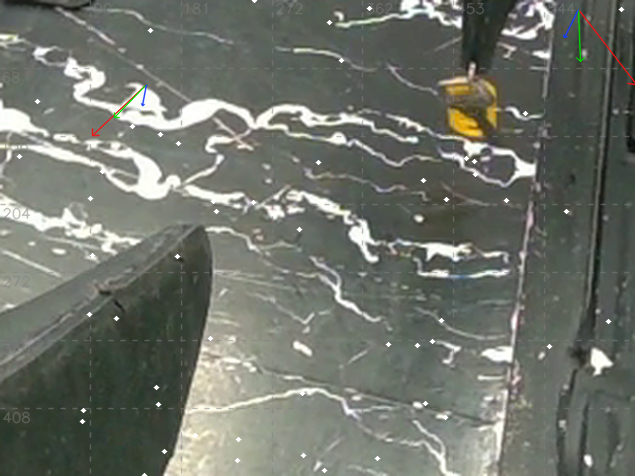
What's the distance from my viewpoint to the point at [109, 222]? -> 42.7 cm
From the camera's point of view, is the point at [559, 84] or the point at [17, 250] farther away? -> the point at [559, 84]
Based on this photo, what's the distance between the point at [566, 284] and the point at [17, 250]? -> 24.8 cm
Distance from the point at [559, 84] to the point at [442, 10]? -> 8.1 cm
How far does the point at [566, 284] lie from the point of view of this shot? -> 42.8 cm
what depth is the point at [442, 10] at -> 51.3 cm
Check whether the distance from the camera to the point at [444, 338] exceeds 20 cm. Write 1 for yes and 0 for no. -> 1
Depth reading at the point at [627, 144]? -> 47.6 cm
